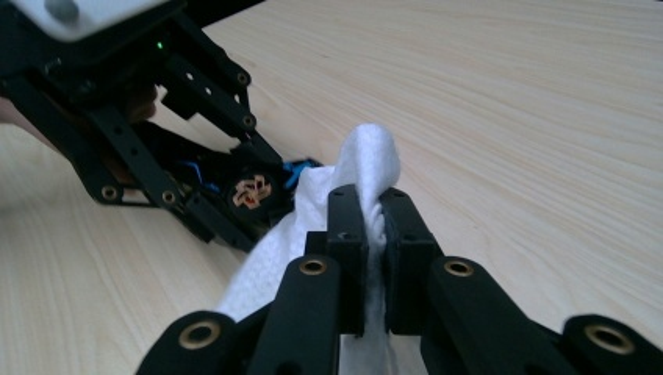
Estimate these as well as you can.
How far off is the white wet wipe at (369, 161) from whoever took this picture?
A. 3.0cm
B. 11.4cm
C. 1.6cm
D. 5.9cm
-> B
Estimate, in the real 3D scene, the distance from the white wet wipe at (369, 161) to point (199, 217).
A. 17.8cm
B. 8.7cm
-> B
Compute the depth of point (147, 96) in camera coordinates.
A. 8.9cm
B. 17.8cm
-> B
